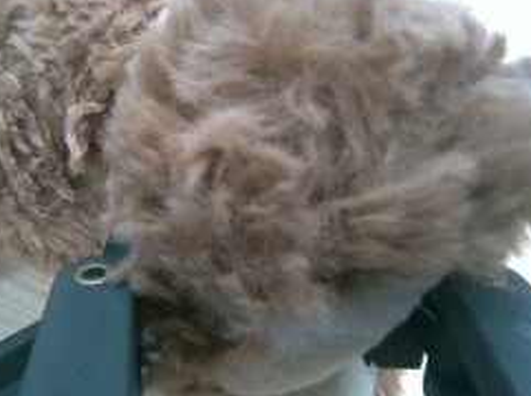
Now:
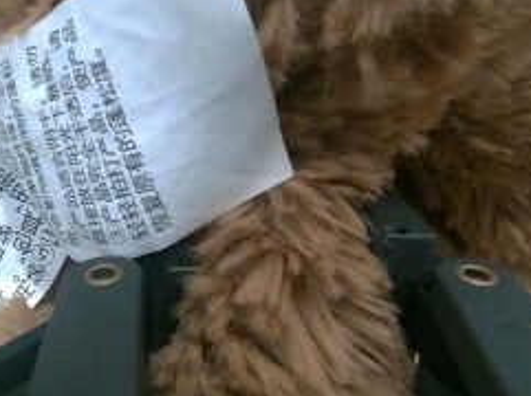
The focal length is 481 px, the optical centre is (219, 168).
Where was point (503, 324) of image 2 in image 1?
on the gripper
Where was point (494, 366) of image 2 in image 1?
on the gripper
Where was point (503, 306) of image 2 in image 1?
on the gripper
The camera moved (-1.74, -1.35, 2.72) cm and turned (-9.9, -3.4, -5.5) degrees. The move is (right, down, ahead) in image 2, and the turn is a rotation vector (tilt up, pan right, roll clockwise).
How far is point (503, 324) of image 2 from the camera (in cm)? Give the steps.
In image 1: it moves with the camera, so can't triangulate
Depth ≈ 6.0 cm
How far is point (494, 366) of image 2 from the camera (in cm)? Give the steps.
In image 1: it moves with the camera, so can't triangulate
Depth ≈ 5.4 cm
